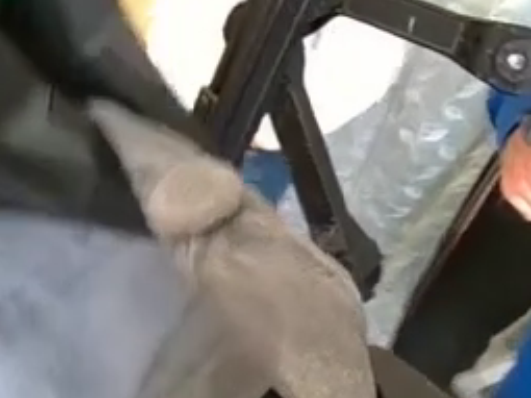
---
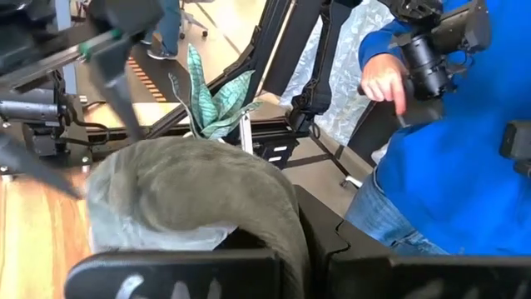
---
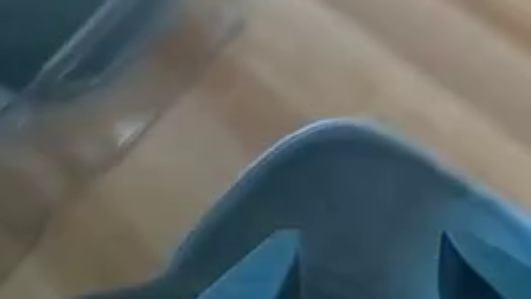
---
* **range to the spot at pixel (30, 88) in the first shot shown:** 15 cm
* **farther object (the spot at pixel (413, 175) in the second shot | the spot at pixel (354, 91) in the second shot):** The spot at pixel (354, 91) in the second shot
